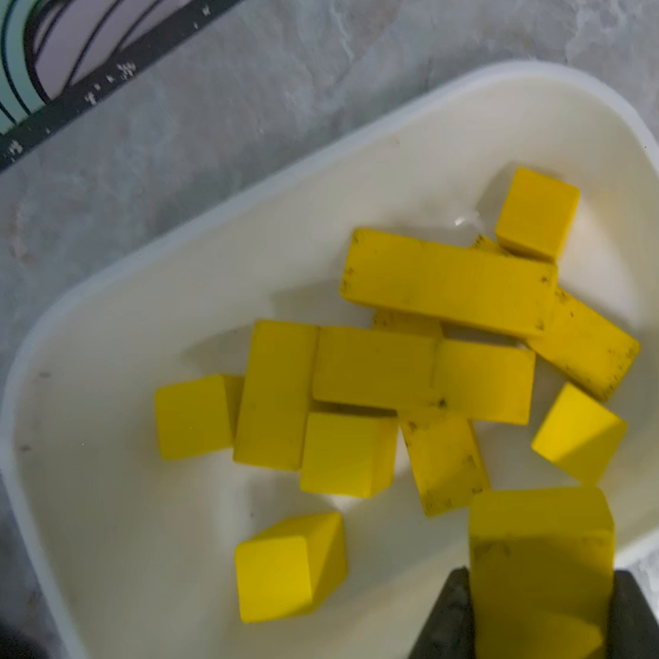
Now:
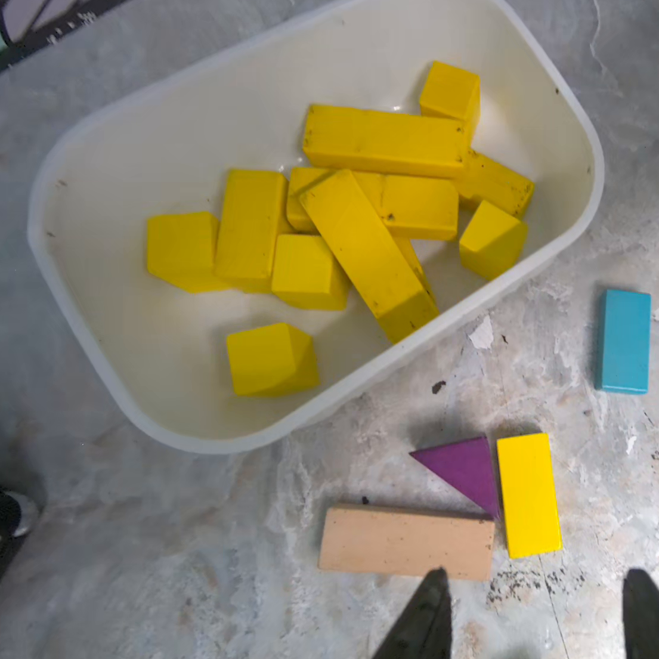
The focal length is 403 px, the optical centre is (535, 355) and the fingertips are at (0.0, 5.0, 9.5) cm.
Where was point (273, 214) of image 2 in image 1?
[304, 383]
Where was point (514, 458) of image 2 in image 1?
out of view
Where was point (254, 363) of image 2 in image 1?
[262, 589]
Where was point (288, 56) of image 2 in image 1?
[322, 189]
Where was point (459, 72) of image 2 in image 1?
[551, 184]
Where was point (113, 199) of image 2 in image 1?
[112, 372]
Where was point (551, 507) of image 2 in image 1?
out of view
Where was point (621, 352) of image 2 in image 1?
out of view
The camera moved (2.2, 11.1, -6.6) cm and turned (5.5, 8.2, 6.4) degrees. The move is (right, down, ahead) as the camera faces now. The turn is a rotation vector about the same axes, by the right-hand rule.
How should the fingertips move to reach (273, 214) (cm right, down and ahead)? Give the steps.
Match in image 1: (304, 383)
Lens distortion: small
Without the rotation = (304, 383) rotated by (-5.5, -8.2, -6.4) degrees = (223, 459)
Parallax in y = 459 - 214 = 245 px
Pixels from centre = 459 - 355 = 104 px
Depth = (focal length * move down - pixels from centre * move ahead) / parallax = (403 * 11.1 - 104 * (-6.6)) / 245 = (4473.3 - (-686.4)) / 245 = 5159.7 / 245 = 21.1 cm
Right of the camera: about -13.8 cm
Down from the camera: about -7.0 cm
Offset = (right, down, depth) - fingertips = (-13.8, -7.0, 21.1) - (0.0, 5.0, 9.5) = (-13.8, -12.0, 11.6) cm
If I closed now, would that point be between the fingertips? no
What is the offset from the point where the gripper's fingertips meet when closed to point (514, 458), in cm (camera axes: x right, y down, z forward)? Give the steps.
Match in image 1: out of view, so can't triangulate
Depth: about 22.7 cm
Right of the camera: about -1.2 cm
Down from the camera: about 5.4 cm
Offset = (right, down, depth) - fingertips = (-1.2, 5.4, 22.7) - (0.0, 5.0, 9.5) = (-1.2, 0.4, 13.2) cm
If I closed now, would that point be between the fingertips? no
